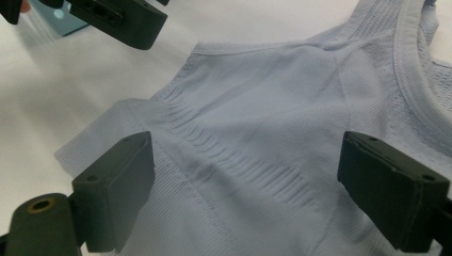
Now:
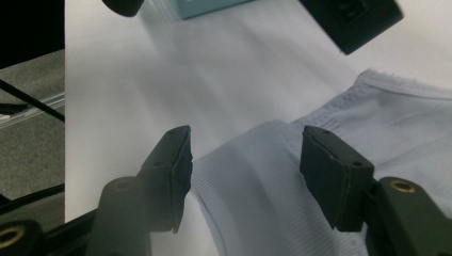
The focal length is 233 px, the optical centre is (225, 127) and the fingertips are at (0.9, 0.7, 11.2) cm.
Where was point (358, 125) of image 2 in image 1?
[196, 86]
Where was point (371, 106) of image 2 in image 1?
[203, 69]
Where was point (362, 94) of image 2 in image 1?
[194, 62]
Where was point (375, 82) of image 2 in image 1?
[202, 51]
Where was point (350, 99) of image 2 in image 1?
[188, 69]
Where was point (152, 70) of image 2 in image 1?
[35, 88]
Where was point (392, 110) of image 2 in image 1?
[218, 69]
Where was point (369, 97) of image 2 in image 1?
[200, 63]
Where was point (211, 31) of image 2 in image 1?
[88, 43]
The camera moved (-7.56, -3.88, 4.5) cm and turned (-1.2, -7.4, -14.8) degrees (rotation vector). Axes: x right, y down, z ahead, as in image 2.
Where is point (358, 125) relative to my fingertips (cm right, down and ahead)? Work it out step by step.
In image 1: (196, 86)
Lens distortion: small
Corrected for the turn = (196, 86) rotated by (1.2, 7.4, 14.8) degrees = (238, 79)
Shift in x = 238 - 358 = -120 px
Pixels from centre = 238 - 225 = 13 px
Depth = (focal length * move right - pixels from centre * move ahead) / shift = (233 * (-7.56) - 13 * 4.5) / (-120) = (-1761.48 - 58.5) / (-120) = -1819.98 / (-120) = 15.2 cm
Right of the camera = (x - centre x) * depth / focal length = (358 - 225) * 15.2 / 233 = 8.7 cm
Down from the camera = (y - centre y) * depth / focal length = (125 - 127) * 15.2 / 233 = -0.1 cm
Offset = (right, down, depth) - fingertips = (8.7, -0.1, 15.2) - (0.9, 0.7, 11.2) = (7.8, -0.8, 4.0) cm
Between the fingers? no
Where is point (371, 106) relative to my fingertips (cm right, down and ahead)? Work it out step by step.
In image 1: (203, 69)
Lens distortion: small
Corrected for the turn = (203, 69) rotated by (1.2, 7.4, 14.8) degrees = (249, 64)
Shift in x = 249 - 371 = -122 px
Pixels from centre = 249 - 225 = 24 px
Depth = (focal length * move right - pixels from centre * move ahead) / shift = (233 * (-7.56) - 24 * 4.5) / (-122) = (-1761.48 - 108) / (-122) = -1869.48 / (-122) = 15.3 cm
Right of the camera = (x - centre x) * depth / focal length = (371 - 225) * 15.3 / 233 = 9.6 cm
Down from the camera = (y - centre y) * depth / focal length = (106 - 127) * 15.3 / 233 = -1.4 cm
Offset = (right, down, depth) - fingertips = (9.6, -1.4, 15.3) - (0.9, 0.7, 11.2) = (8.7, -2.1, 4.1) cm
Between the fingers? no
